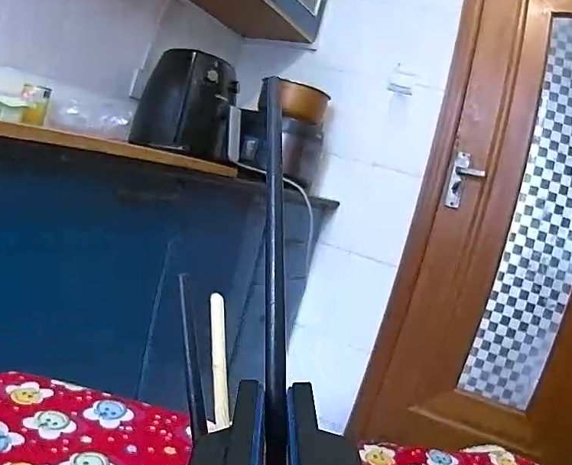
closer to camera (point (116, 408) vs point (394, 385))	point (116, 408)
the wooden door seen at (542, 206) z-depth	1.29 m
which farther point (435, 53) or the air fryer seen at (186, 101)	point (435, 53)
depth to point (529, 453)	1.26 m
